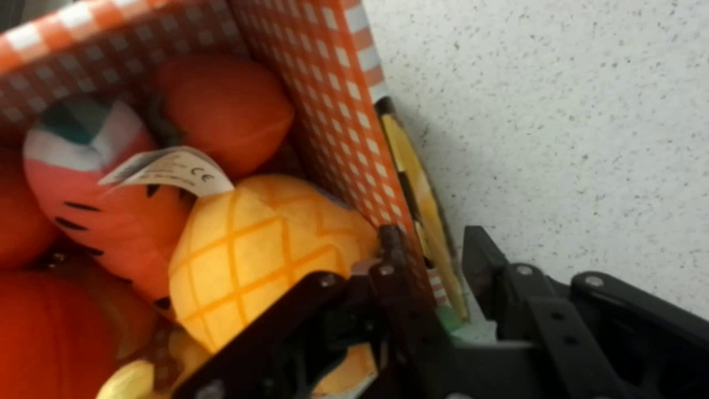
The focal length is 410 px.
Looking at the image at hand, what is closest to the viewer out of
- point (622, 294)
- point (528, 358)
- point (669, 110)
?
point (528, 358)

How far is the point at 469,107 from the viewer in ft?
0.60

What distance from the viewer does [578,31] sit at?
168 mm

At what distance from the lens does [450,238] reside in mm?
199

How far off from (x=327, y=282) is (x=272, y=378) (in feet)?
0.12

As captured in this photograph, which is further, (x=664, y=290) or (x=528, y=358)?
(x=664, y=290)

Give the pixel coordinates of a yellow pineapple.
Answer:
(267, 249)

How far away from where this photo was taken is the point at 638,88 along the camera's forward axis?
0.552 ft

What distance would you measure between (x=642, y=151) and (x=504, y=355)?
13.3cm

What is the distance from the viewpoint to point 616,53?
0.547 feet

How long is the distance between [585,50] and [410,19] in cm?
7.4

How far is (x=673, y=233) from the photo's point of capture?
179mm

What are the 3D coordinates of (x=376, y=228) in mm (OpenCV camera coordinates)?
(9, 12, 173)

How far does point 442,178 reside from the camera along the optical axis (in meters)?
0.20

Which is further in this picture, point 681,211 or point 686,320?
point 681,211

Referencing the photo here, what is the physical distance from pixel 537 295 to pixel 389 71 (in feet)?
0.39

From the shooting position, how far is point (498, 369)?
0.291 feet

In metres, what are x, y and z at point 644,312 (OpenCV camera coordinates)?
(0.074, 0.029, 0.105)
